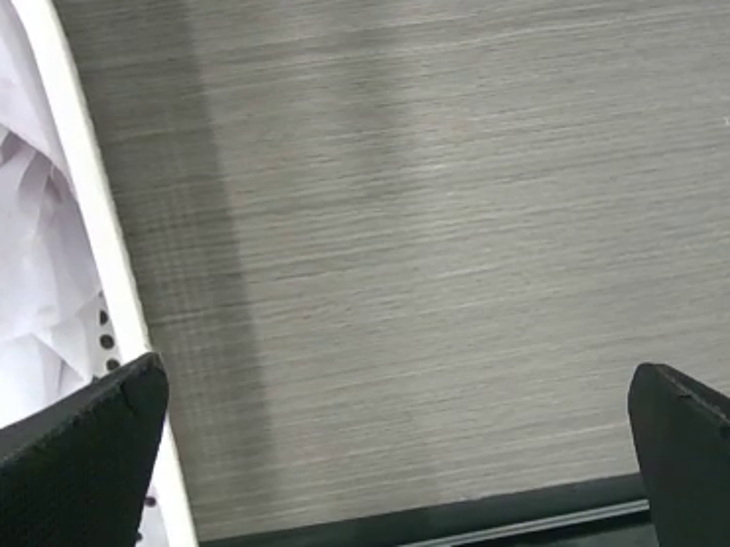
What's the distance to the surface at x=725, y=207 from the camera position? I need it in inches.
13.8 inches
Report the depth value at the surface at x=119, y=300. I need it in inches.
10.4 inches
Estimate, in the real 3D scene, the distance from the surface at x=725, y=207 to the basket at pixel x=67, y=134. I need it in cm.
28.0 centimetres
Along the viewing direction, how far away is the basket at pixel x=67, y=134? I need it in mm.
248 millimetres
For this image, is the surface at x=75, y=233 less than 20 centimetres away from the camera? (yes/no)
no
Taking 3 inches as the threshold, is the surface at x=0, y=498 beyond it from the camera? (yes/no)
yes
